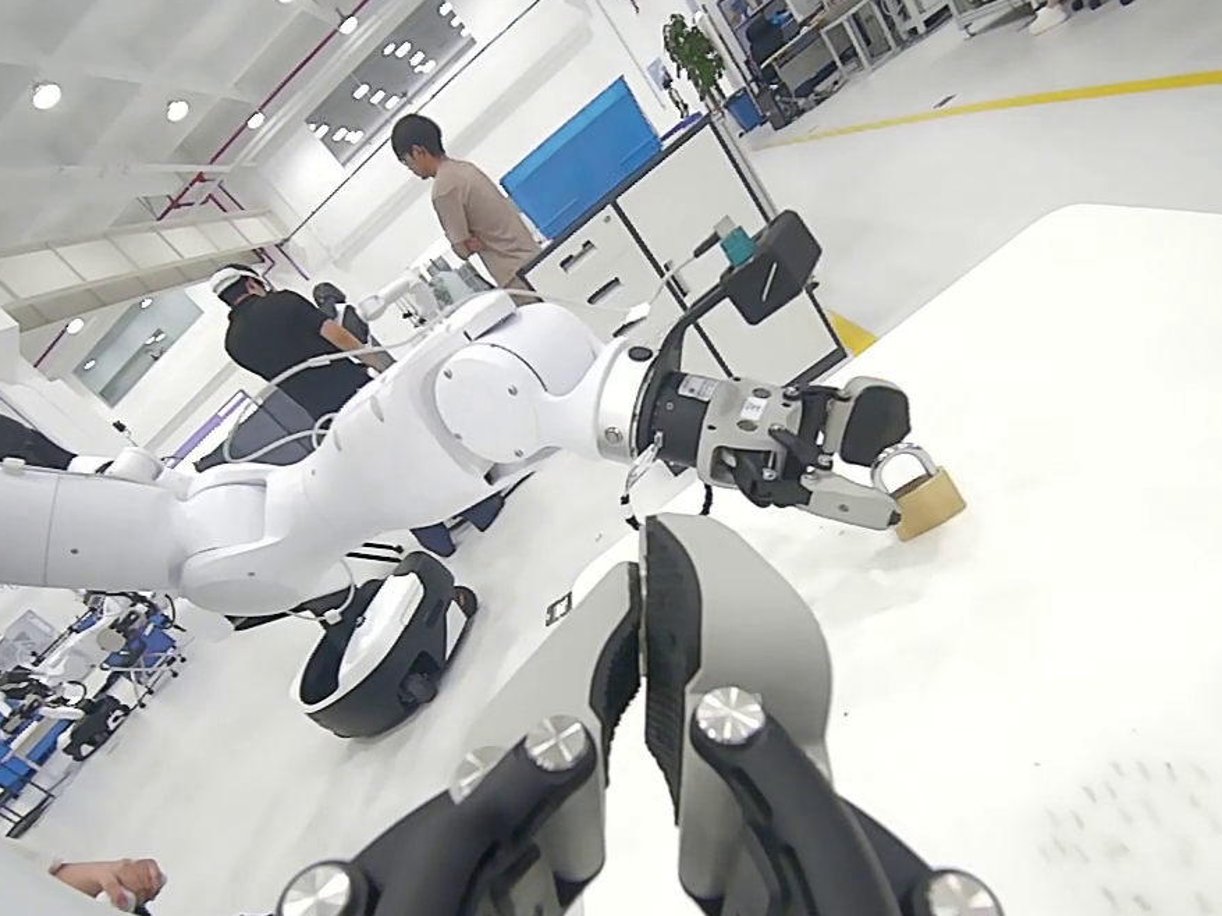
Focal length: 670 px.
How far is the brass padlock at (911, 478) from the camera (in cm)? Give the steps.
Real span ≈ 5.7 cm
Endpoints: (895, 445), (935, 526)
Span in pixels = sqrt((935 - 895)^2 + (526 - 445)^2) = 90 px
Depth = focal length * real span / span in pixels = 670 * 5.7 / 90 = 42.4 cm
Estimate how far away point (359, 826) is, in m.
2.184
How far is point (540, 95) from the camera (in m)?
5.806
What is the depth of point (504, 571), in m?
2.987
